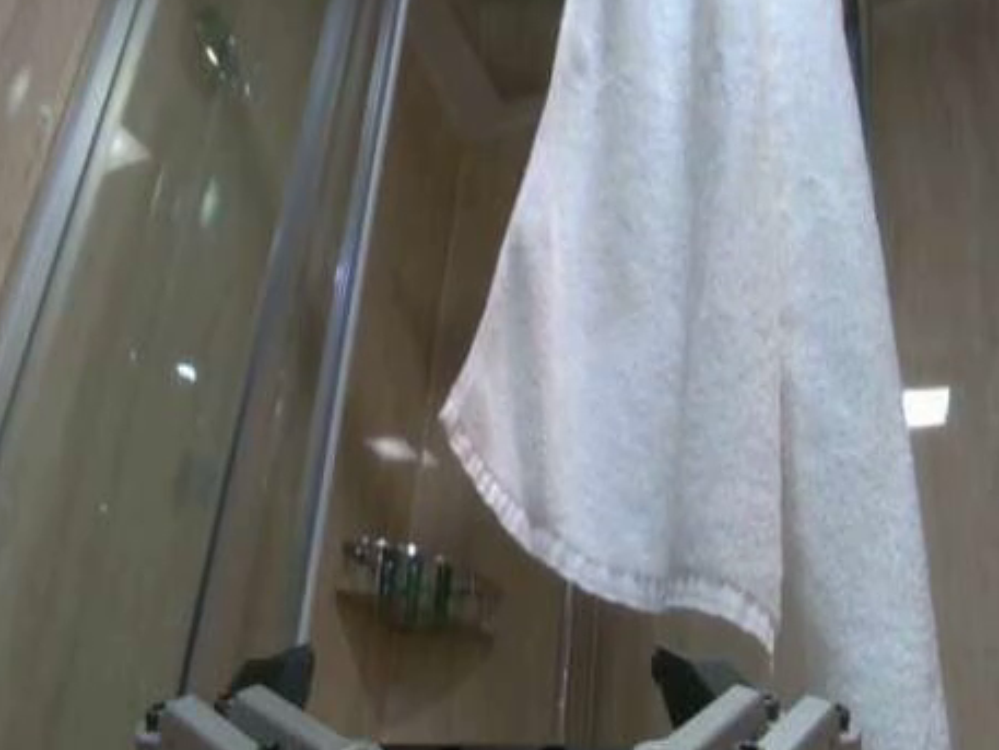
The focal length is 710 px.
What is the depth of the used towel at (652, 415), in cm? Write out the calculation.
True size ~ 27.1 cm
Edges: (450, 445), (896, 380)
Size in pixels = sqrt((896 - 450)**2 + (445 - 380)**2) = 451 px
Distance from the camera = focal length * true size / size in pixels = 710 * 27.1 / 451 = 42.7 cm
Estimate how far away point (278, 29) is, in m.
1.185
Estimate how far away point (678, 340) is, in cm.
49.9
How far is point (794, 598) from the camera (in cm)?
39.3
